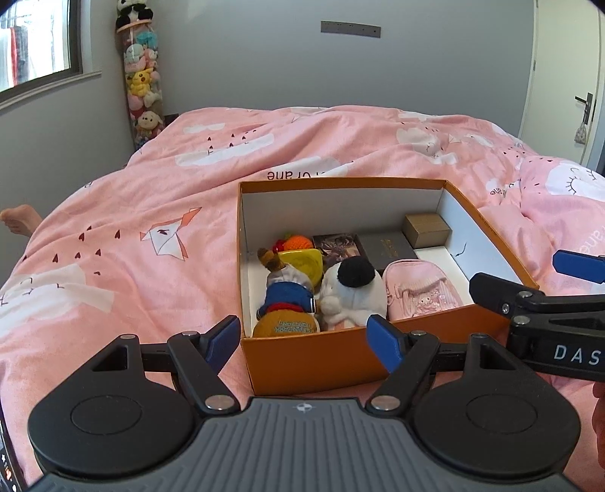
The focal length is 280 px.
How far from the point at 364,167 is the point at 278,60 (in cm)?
164.2

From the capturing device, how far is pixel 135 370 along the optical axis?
6.7 centimetres

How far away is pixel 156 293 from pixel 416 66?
2.187 metres

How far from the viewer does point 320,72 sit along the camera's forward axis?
169.0 centimetres

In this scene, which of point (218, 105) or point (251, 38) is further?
point (218, 105)

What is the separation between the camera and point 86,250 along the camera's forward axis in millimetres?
326

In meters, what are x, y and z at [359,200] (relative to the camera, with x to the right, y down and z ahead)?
(0.073, -0.069, 0.365)

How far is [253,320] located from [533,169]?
0.665m

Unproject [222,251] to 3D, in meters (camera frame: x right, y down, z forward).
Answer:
(-0.112, -0.001, 0.378)

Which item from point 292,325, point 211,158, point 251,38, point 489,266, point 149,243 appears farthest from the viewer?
point 251,38

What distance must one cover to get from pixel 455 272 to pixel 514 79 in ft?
8.156

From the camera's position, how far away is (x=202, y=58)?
1564mm

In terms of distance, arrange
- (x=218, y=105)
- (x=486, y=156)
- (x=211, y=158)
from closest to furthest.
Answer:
(x=211, y=158) → (x=486, y=156) → (x=218, y=105)

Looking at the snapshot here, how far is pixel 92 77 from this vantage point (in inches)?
43.42

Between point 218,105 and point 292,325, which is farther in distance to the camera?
point 218,105

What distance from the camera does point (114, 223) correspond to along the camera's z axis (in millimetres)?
380

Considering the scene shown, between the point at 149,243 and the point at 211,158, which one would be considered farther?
the point at 211,158

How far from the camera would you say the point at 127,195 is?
1.411 ft

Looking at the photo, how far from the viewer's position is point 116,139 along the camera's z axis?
1.520m

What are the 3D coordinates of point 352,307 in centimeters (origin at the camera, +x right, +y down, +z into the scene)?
(4.4, 5.0, 25.3)

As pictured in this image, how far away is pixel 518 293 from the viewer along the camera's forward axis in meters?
0.101

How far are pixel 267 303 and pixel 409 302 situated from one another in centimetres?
14.5

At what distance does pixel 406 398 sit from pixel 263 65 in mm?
2099
